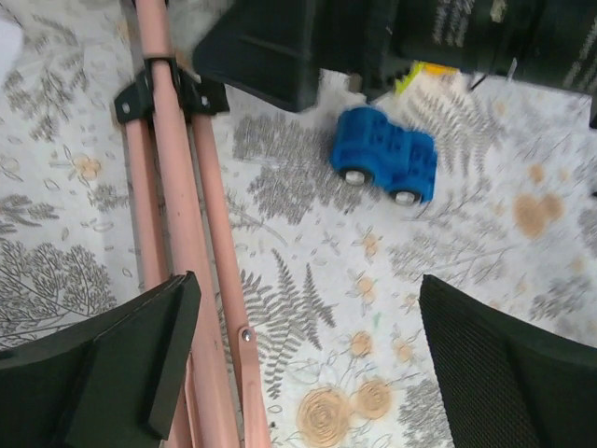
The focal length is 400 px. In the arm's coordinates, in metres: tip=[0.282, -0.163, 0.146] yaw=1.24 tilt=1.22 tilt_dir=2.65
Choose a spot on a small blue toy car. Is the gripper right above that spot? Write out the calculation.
Small blue toy car: at (383, 154)
Where the gripper would land: (239, 307)
Offset right in the image ~ 0.102 m
Offset up in the image ~ 0.119 m
Image right, in the arm's axes = (cos(yaw), sin(yaw)) = (cos(1.24), sin(1.24)) = (0.325, 0.946)
Image up, in the arm's axes = (-sin(yaw), cos(yaw)) = (-0.946, 0.325)
Move = offset right * image right + offset up * image up = 0.102 * (0.325, 0.946) + 0.119 * (-0.946, 0.325) = (-0.079, 0.135) m
Target = tip + move = (0.282, -0.163) + (-0.079, 0.135) = (0.203, -0.028) m
Length of the move = sqrt((-0.079)**2 + 0.135**2) = 0.156 m
Lined up (within 0.02 m)? 0.156 >= 0.02, so no
